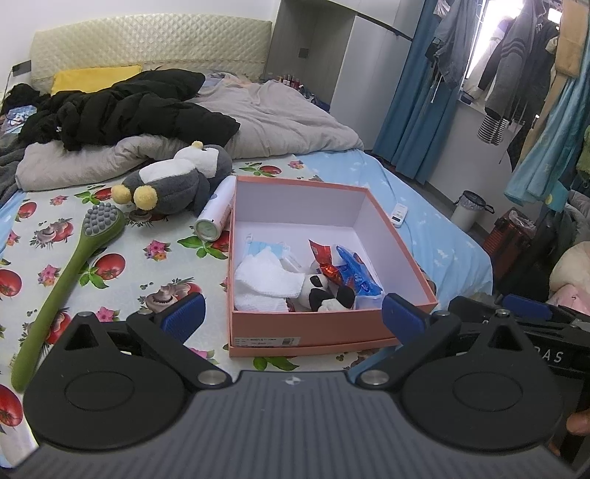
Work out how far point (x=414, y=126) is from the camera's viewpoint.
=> 214.4 cm
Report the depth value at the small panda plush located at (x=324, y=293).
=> 44.4 cm
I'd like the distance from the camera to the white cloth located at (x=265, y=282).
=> 44.4 cm
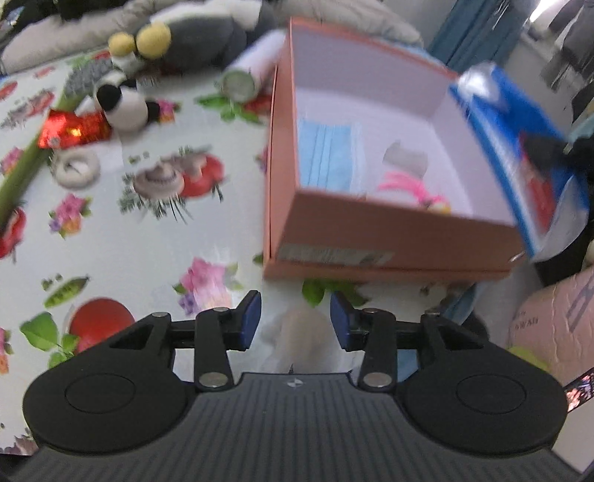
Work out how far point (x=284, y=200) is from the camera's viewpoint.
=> 17.6 cm
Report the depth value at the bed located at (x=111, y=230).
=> 22.9 cm
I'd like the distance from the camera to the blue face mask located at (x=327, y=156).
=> 32.8 cm
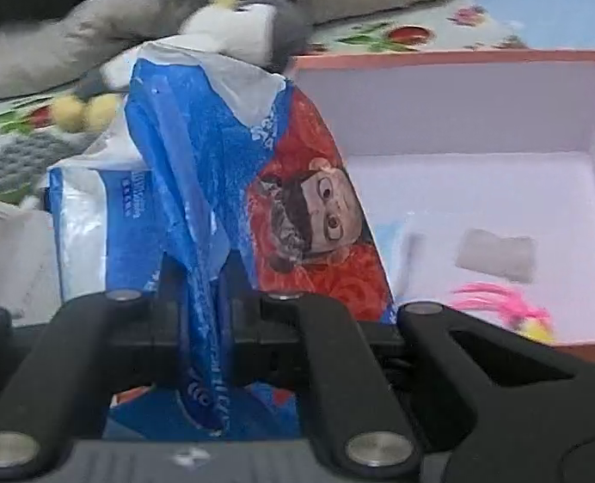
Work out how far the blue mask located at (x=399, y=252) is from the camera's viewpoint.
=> 54.7 cm
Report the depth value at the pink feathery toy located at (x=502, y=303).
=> 49.8 cm
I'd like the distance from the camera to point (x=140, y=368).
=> 10.5 cm
